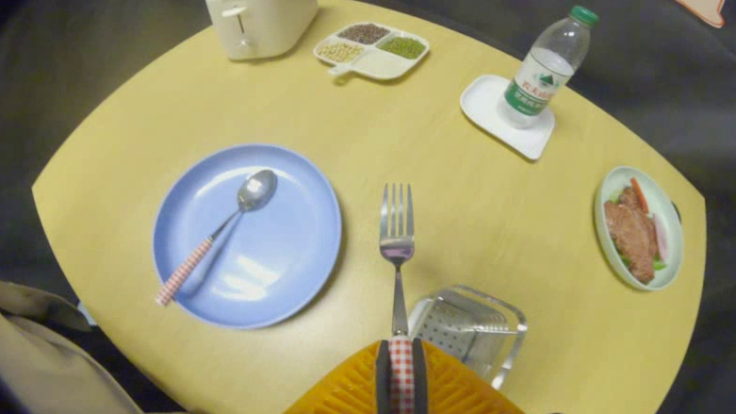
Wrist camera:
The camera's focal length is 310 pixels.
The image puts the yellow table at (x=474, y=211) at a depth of 33.6 cm.
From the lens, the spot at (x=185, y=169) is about 36.3 cm away.
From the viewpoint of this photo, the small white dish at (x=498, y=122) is 38.9 cm away.
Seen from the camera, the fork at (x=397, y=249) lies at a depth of 18.8 cm.
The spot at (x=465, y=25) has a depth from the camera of 51.6 cm.
